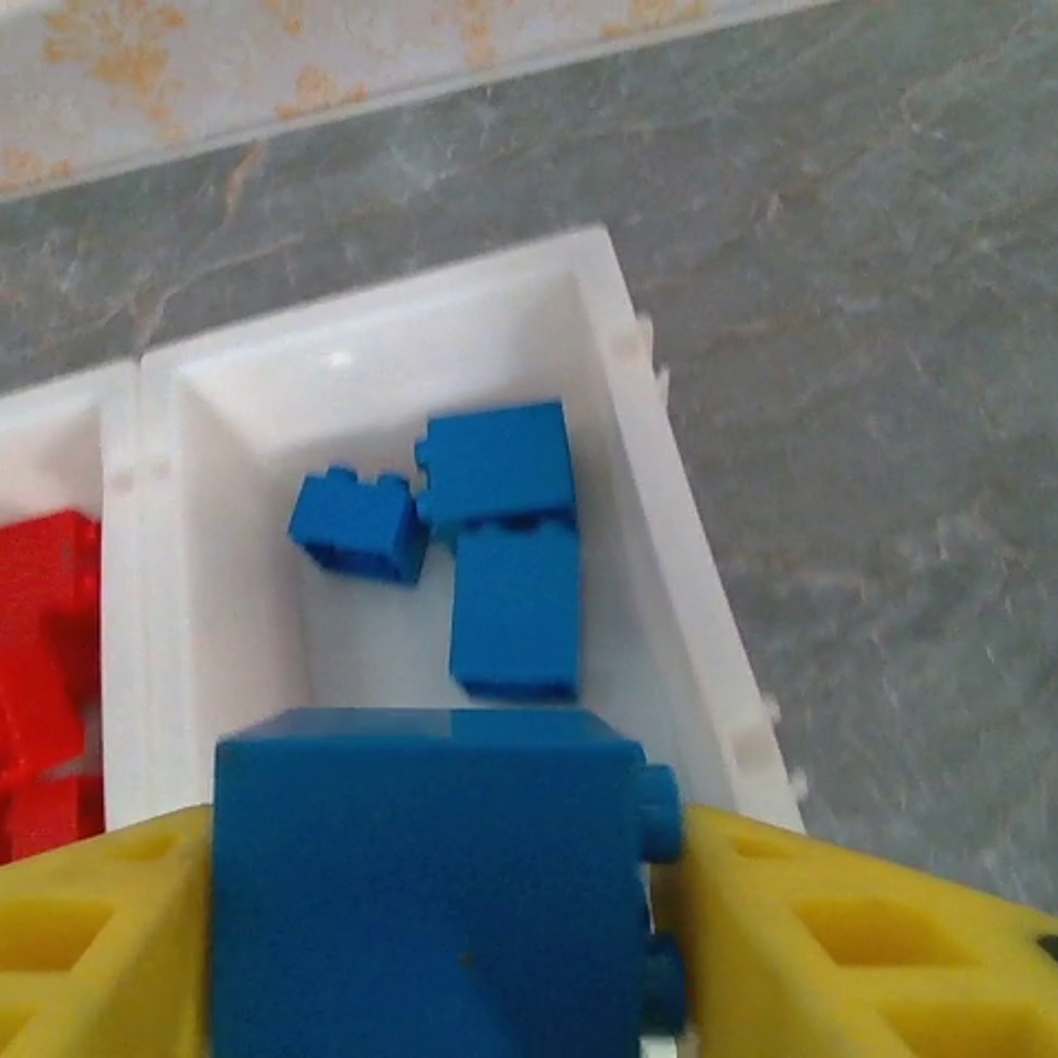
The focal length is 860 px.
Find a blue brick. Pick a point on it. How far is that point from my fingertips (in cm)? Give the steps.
Where the fingertips would meet: at (450, 845), depth ≈ 9.3 cm
Blue brick: at (428, 860), depth ≈ 7.3 cm
Ahead = object depth - fingertip depth = 7.3 - 9.3 = -2.0 cm
Right of the fingertips ≈ -0.2 cm
Down from the fingertips ≈ -0.6 cm
Total distance = √(ahead² + right² + down²) = √((-2.0)² + (-0.2)² + (-0.6)²) = 2.1 cm
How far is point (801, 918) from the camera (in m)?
0.068
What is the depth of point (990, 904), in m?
0.068
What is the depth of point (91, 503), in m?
0.256
